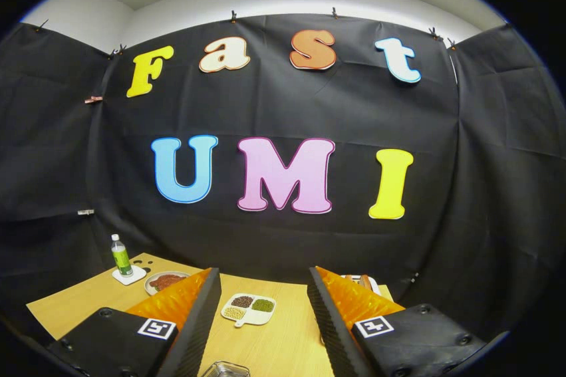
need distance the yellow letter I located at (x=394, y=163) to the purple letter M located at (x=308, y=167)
340 millimetres.

